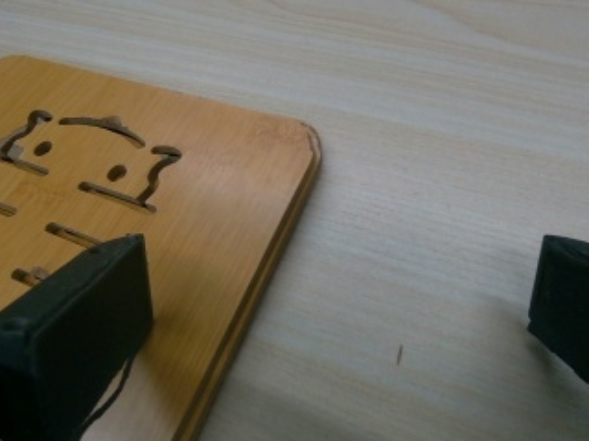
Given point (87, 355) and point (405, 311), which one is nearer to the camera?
point (87, 355)

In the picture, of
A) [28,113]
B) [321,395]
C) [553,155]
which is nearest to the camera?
[321,395]

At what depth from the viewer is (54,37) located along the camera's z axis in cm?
18.2

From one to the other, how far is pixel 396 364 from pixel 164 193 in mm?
81

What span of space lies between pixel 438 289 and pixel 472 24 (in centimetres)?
11.1

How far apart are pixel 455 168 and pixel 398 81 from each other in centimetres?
4.2

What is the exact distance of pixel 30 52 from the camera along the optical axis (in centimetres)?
17.9

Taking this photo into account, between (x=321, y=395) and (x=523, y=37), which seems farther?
(x=523, y=37)

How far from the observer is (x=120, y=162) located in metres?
0.129

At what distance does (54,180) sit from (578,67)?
0.183 meters

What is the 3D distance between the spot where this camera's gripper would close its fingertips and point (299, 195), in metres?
0.018

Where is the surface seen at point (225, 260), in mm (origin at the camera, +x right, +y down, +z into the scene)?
(-18, 11, 109)

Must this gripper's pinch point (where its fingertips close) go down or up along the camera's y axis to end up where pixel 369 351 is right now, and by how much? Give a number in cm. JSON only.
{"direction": "down", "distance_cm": 2.7}

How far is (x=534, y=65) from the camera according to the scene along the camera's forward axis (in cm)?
14.0

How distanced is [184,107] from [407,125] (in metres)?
0.076

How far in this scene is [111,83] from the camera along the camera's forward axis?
147mm

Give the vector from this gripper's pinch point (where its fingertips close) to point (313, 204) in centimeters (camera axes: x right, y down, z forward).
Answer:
(-0.6, -1.1, 1.1)

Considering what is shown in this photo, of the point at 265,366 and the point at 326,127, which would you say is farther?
the point at 326,127

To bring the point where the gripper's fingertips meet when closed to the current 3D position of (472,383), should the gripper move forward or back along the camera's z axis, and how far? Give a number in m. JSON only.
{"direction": "back", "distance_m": 0.018}

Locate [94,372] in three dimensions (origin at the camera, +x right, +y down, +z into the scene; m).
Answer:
(-0.032, 0.024, 0.065)

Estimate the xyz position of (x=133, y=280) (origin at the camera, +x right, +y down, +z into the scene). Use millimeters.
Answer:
(-30, 11, 76)

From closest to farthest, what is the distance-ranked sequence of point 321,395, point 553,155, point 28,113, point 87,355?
1. point 87,355
2. point 321,395
3. point 553,155
4. point 28,113

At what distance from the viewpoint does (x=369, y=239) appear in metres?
0.116

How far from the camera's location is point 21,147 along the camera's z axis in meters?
0.139

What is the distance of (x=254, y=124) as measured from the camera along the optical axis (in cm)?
13.0

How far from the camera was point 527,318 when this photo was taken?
100 millimetres

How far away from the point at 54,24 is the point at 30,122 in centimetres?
7.2
